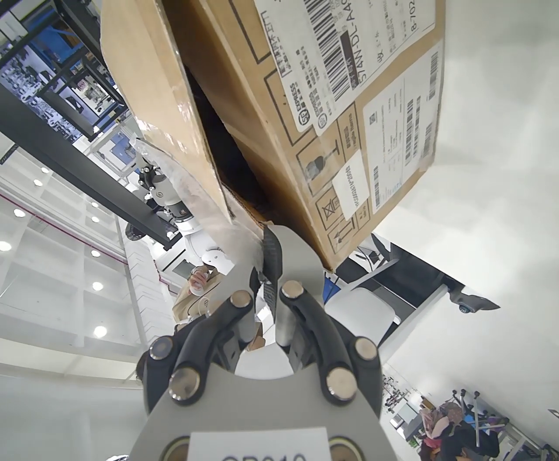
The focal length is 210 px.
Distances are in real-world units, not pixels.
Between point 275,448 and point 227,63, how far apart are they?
11.8cm

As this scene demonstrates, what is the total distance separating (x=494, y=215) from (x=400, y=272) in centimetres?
80.1

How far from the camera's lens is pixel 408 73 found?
132 millimetres

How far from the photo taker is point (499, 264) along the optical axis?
245mm

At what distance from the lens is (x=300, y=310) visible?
0.250ft

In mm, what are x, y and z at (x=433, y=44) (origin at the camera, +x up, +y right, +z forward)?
(128, 111, 134)

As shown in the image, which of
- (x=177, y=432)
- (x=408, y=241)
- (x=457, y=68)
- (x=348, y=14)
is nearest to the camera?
(x=177, y=432)

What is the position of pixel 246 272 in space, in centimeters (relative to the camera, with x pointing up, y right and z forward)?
(-2.2, -1.3, 9.9)

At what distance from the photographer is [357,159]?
0.14 meters

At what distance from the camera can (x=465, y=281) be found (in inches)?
12.66

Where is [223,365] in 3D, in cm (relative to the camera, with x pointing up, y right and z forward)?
(-4.9, -1.8, 7.3)

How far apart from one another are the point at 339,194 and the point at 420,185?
0.18m

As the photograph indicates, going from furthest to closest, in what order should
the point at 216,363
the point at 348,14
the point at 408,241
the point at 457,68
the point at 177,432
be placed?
1. the point at 408,241
2. the point at 457,68
3. the point at 348,14
4. the point at 216,363
5. the point at 177,432

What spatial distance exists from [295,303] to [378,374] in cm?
3.4

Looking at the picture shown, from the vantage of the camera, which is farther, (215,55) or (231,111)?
(231,111)

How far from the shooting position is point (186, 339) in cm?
7.4

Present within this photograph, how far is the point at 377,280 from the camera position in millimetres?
954

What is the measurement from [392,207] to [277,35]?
0.19m

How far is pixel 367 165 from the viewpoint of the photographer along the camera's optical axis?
0.504 ft

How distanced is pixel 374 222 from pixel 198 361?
19.1 centimetres

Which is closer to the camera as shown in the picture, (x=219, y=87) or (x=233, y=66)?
(x=233, y=66)

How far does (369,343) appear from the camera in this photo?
0.224ft

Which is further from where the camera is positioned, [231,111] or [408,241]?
[408,241]
